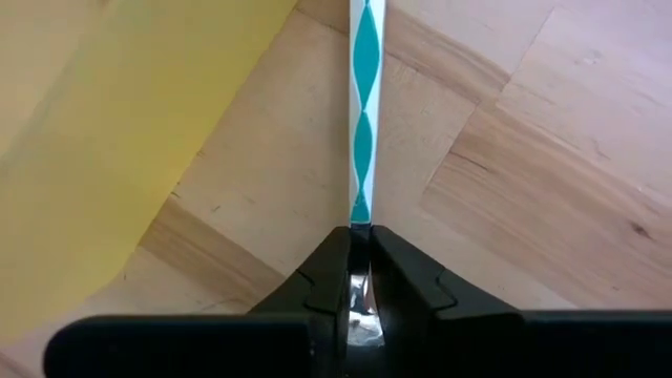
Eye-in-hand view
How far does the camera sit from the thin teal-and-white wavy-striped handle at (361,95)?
11.4 centimetres

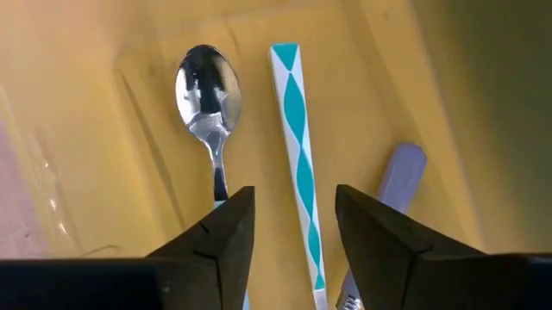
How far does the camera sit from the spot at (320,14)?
15.3 centimetres

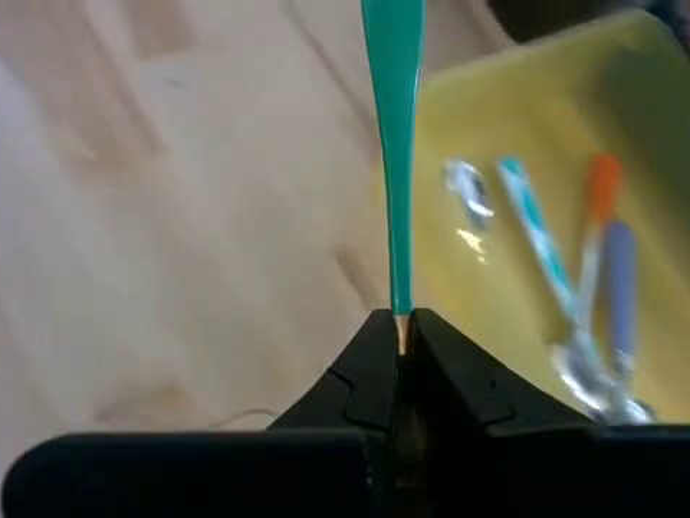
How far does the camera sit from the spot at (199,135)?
23.4 centimetres

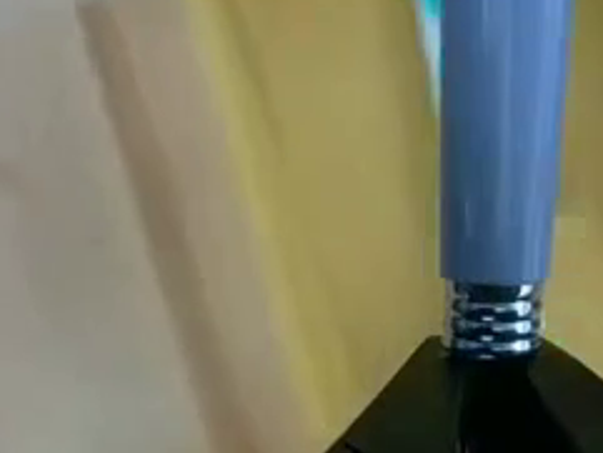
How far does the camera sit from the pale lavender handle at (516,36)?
8.8 centimetres

